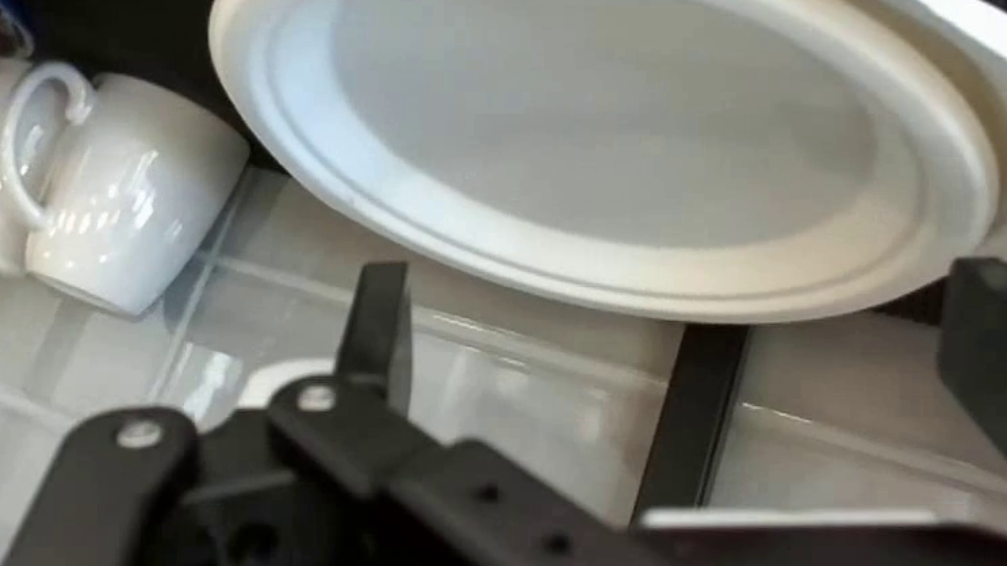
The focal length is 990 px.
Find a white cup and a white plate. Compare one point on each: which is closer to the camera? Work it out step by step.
White cup: at (146, 156), depth ≈ 47.7 cm
White plate: at (556, 88), depth ≈ 29.2 cm
Depths: 29.2 < 47.7
Closer to the camera: white plate
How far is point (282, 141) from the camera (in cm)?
32.7
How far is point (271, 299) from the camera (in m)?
0.514
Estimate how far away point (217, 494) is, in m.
0.110
